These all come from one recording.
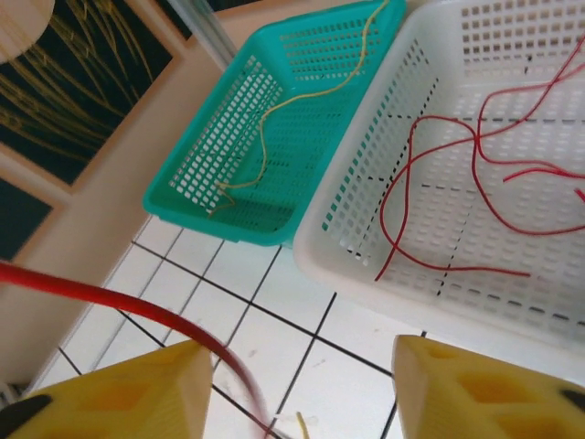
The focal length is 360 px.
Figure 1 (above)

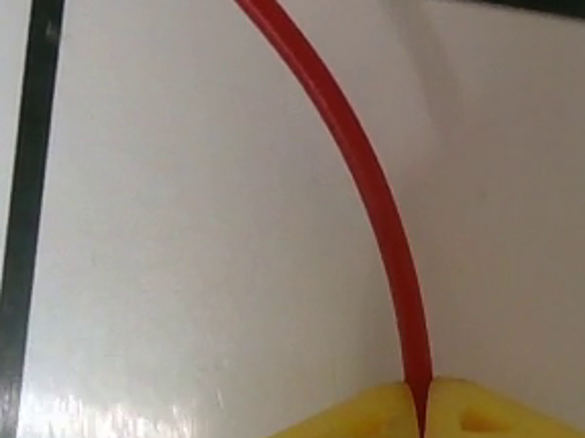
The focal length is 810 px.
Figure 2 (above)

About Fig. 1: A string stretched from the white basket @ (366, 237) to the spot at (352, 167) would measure 7 cm.
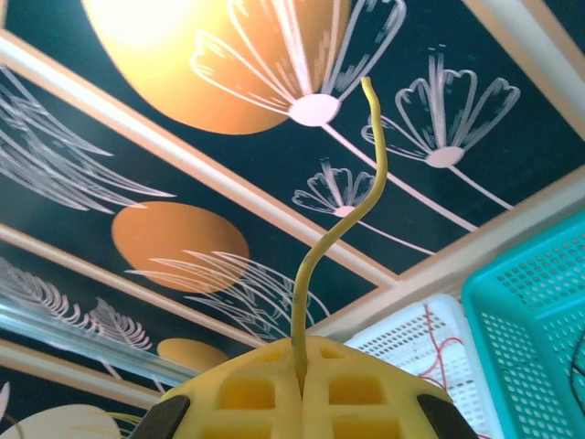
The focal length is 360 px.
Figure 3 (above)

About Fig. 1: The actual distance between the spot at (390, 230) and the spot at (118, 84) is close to 54 cm.
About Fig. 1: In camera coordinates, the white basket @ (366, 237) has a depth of 37 cm.
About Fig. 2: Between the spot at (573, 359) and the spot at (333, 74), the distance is 5 cm.
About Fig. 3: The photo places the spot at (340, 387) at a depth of 7 cm.
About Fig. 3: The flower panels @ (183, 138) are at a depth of 45 cm.
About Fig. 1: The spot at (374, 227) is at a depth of 38 cm.
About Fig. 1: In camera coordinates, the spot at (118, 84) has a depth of 63 cm.
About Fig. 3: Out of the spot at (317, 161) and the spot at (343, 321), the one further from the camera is the spot at (343, 321).
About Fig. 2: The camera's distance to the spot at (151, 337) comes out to 11 cm.
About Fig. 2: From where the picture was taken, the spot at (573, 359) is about 10 cm away.
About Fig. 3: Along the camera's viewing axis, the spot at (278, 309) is 70 cm out.
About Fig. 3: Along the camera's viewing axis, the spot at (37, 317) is 79 cm out.
